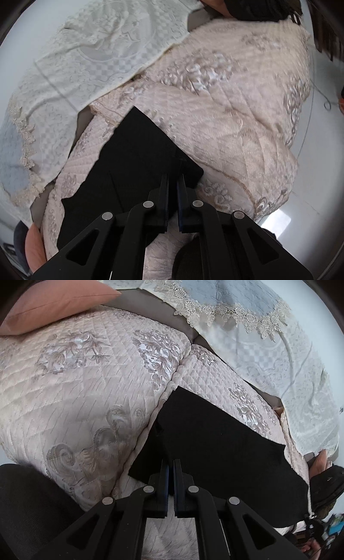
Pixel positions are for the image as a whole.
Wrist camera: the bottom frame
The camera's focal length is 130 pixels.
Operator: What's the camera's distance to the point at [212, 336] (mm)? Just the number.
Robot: 419
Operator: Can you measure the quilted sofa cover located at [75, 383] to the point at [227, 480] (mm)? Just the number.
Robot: 244
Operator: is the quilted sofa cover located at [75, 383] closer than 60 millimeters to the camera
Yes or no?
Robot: No.
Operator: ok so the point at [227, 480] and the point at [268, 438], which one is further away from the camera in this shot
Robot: point at [268, 438]
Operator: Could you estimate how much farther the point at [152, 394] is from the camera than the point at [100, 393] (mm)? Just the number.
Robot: 67
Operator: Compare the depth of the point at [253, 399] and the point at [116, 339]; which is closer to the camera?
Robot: point at [116, 339]
